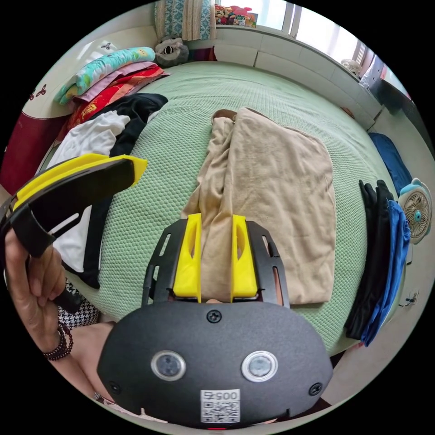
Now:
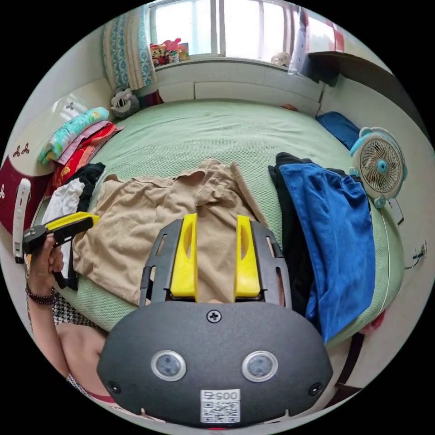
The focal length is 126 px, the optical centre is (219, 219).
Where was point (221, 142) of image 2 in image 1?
[315, 130]
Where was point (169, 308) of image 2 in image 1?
on the gripper
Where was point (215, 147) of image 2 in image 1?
[313, 134]
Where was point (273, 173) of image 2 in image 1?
[364, 191]
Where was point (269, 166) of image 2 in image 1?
[360, 181]
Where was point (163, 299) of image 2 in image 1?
on the gripper
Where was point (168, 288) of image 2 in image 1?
on the gripper
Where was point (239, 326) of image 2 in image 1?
on the gripper
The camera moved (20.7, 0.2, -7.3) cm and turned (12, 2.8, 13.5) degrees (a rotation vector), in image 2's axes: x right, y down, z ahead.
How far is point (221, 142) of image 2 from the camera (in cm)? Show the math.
In image 1: (315, 130)
Lens distortion: too large to triangulate
Estimated depth ≈ 39.9 cm
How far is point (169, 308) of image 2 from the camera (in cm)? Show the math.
In image 1: it moves with the camera, so can't triangulate
Estimated depth ≈ 4.5 cm
